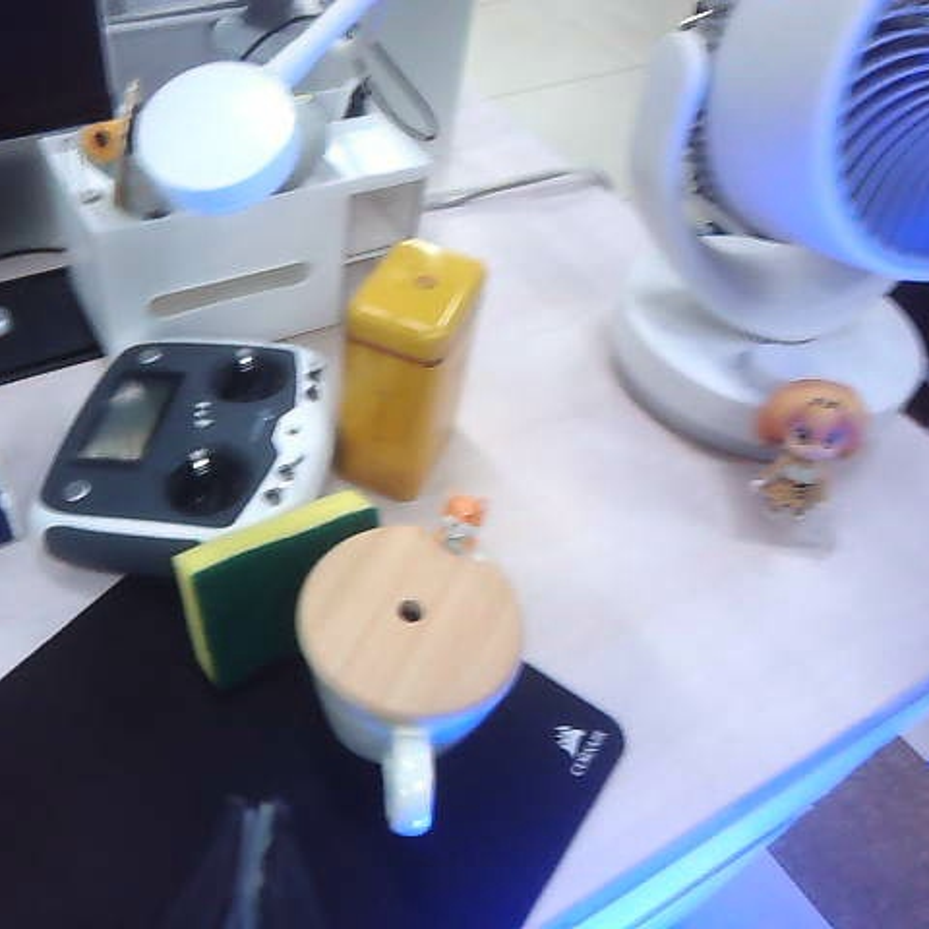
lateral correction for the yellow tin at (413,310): Right
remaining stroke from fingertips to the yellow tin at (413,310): 39 cm
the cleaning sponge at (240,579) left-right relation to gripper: Left
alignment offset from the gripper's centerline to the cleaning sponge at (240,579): 4 cm left and 18 cm down
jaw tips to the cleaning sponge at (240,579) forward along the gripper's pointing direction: 29 cm
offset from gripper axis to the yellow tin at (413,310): 4 cm right and 8 cm down
